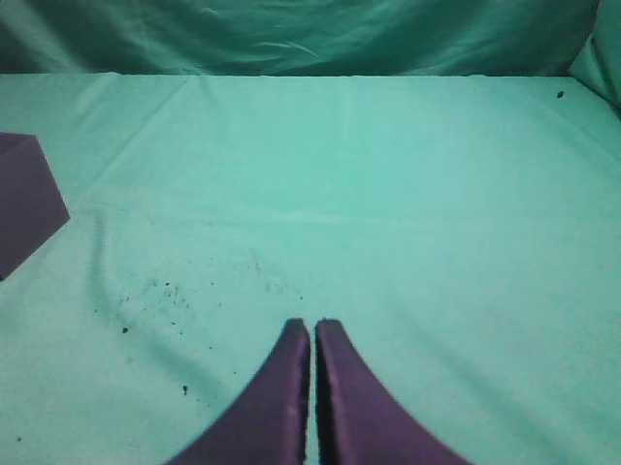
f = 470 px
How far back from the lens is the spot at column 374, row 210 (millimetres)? 401 mm
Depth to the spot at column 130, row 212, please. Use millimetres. 423 mm
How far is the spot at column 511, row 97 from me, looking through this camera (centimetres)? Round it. 56 cm
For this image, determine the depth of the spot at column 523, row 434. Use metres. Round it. 0.24 m
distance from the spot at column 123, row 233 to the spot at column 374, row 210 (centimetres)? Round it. 21 cm
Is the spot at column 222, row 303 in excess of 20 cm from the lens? yes
